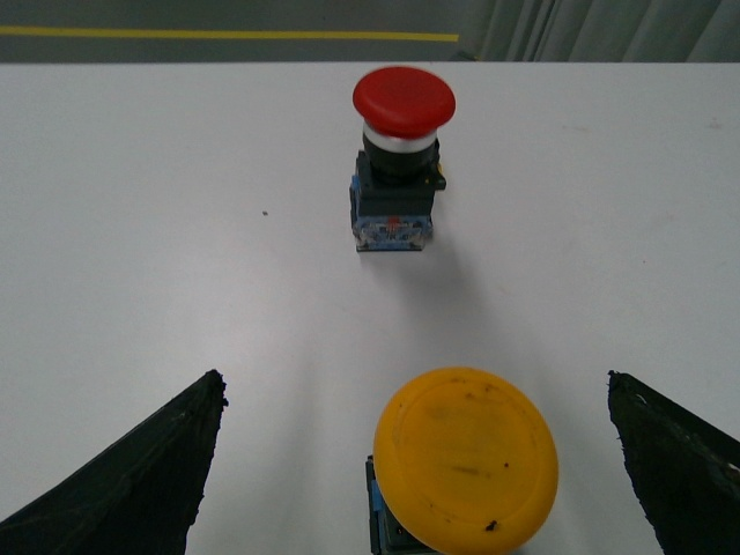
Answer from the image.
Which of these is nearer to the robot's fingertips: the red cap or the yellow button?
Pretty sure it's the yellow button.
